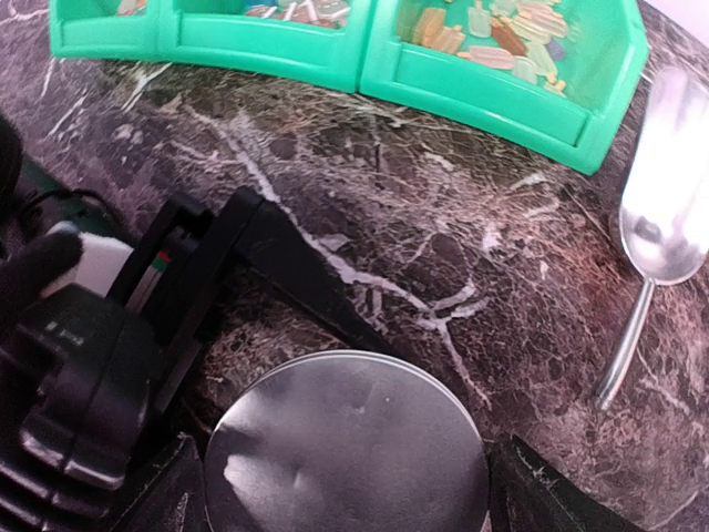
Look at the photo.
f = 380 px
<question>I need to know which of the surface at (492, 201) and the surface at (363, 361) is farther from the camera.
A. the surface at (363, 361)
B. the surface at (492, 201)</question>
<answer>B. the surface at (492, 201)</answer>
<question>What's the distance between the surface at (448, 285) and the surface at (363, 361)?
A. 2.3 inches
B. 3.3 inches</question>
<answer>B. 3.3 inches</answer>
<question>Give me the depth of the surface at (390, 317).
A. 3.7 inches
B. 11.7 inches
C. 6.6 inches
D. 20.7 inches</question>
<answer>C. 6.6 inches</answer>
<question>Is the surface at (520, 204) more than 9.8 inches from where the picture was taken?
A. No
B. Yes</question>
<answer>A. No</answer>
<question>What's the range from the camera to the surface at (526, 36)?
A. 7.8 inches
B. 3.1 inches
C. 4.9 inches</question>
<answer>A. 7.8 inches</answer>
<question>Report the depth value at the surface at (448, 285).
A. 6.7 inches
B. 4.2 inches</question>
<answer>A. 6.7 inches</answer>
